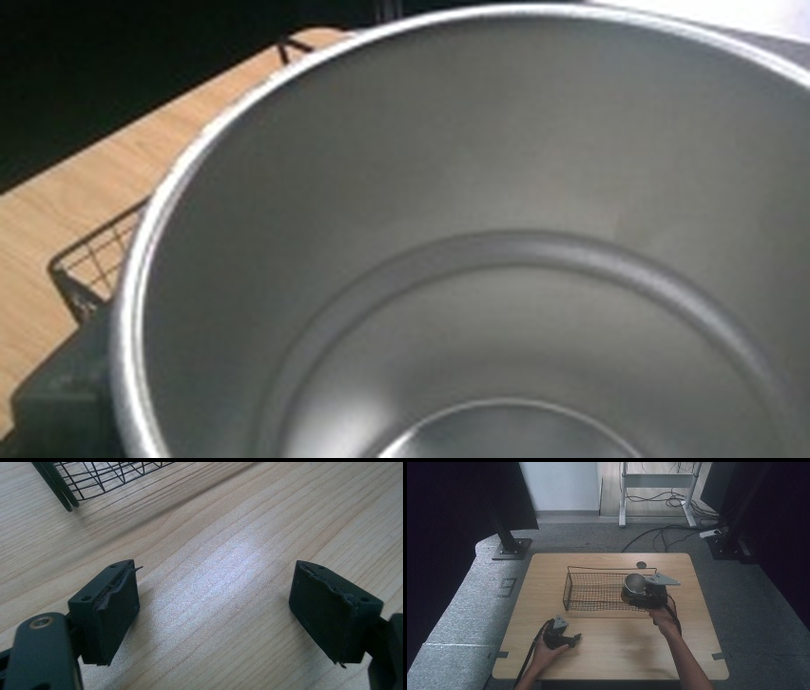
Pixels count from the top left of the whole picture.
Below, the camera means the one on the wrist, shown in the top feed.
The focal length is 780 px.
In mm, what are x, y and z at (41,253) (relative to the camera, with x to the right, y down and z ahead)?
(-214, 15, 474)

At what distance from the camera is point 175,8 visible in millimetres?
1405

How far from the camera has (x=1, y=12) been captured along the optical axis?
117.7 centimetres

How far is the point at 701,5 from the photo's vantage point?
1.880 meters

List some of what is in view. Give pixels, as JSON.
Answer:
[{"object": "empty cup", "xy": [567, 403]}]

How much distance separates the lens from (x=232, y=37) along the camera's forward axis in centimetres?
151.4

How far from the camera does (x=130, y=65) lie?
136.4cm

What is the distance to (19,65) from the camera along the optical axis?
4.004 ft

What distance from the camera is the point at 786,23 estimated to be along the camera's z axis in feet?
5.788

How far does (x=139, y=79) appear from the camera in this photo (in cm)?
138.8
